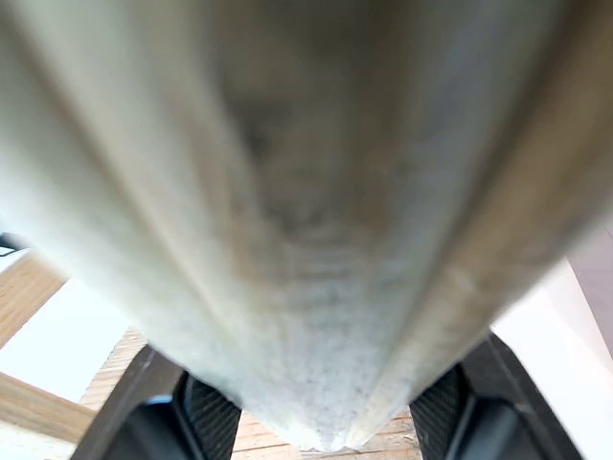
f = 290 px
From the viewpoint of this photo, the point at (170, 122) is 1.4 inches away.
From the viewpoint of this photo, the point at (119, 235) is 1.7 inches away.
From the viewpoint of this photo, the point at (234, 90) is 1.3 inches away.
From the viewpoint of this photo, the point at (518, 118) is 1.4 inches away.
